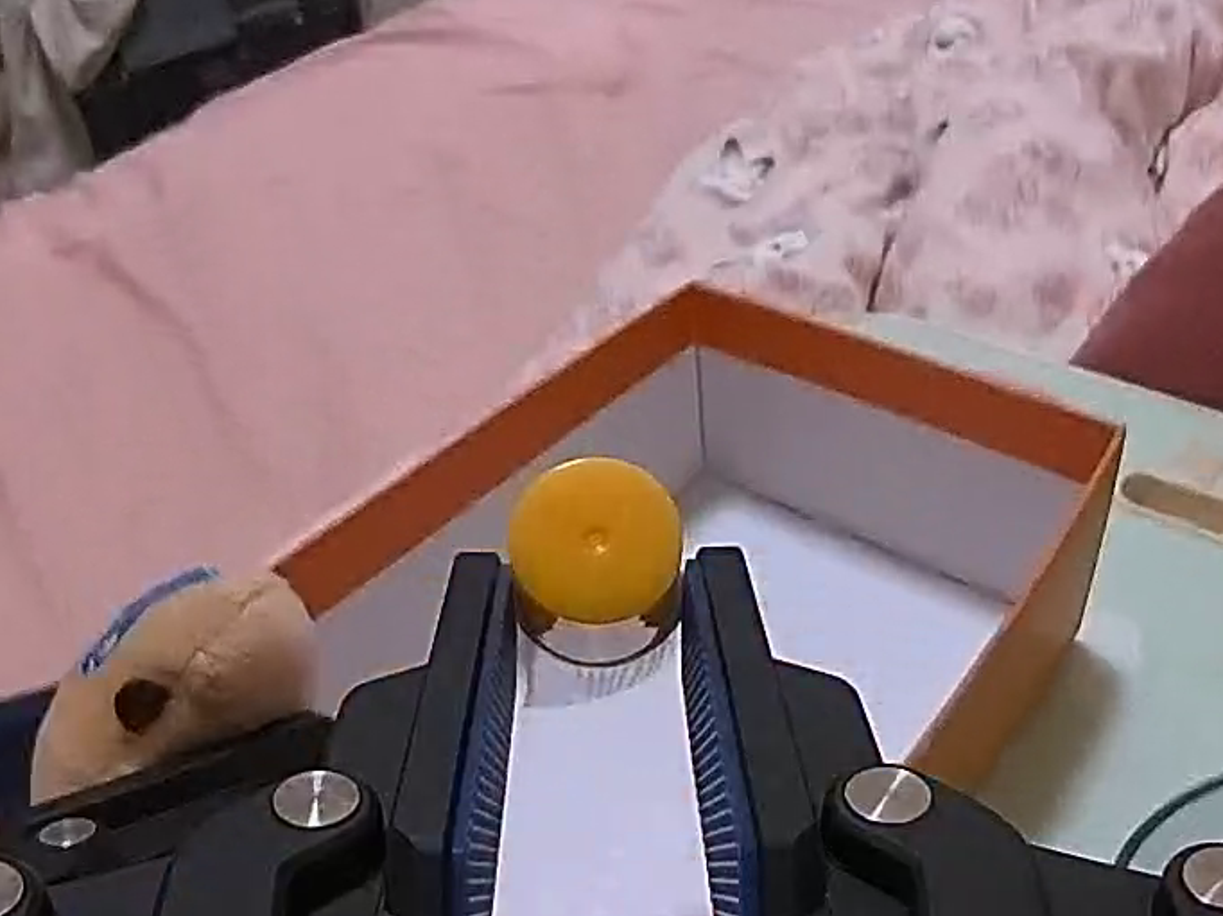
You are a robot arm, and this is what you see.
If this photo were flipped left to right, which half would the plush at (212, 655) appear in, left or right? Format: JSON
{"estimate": "right"}
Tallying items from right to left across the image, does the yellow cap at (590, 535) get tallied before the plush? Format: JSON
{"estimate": "yes"}
